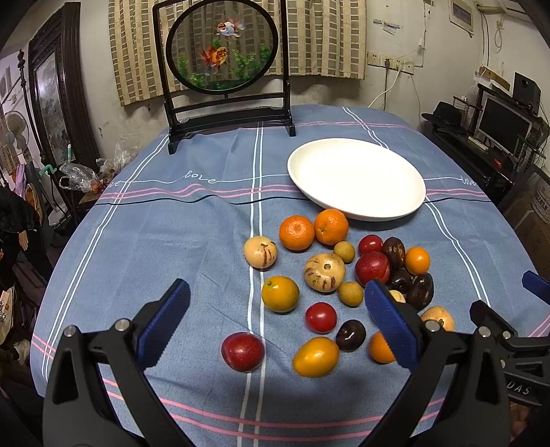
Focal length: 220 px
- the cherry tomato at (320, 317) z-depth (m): 0.188
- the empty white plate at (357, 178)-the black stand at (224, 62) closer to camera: empty white plate
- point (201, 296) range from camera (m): 0.229
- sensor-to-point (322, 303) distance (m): 0.199
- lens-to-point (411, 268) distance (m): 0.223
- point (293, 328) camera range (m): 0.200
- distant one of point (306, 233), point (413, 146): point (413, 146)
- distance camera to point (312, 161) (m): 0.412
